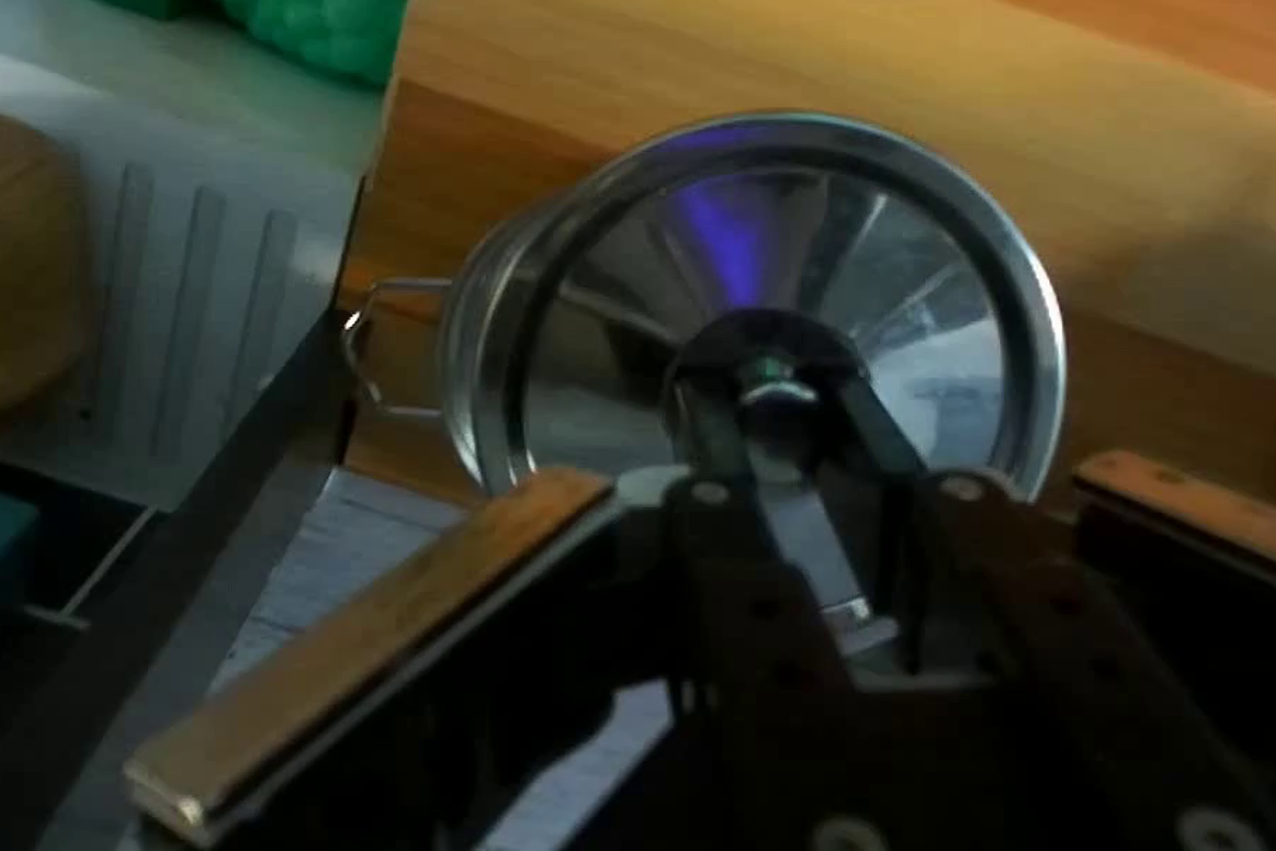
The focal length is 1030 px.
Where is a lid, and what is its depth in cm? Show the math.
Location: (793, 214)
Edge pixels: (492, 299), (1057, 306)
Size in the image = sqrt((1057 - 492)**2 + (306 - 299)**2) = 565 px
Physical size ~ 9.8 cm
Distance = focal length * physical size / size in the image = 1030 * 9.8 / 565 = 17.9 cm
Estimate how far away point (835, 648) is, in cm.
9.5
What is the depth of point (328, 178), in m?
0.258
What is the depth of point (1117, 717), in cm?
8.5
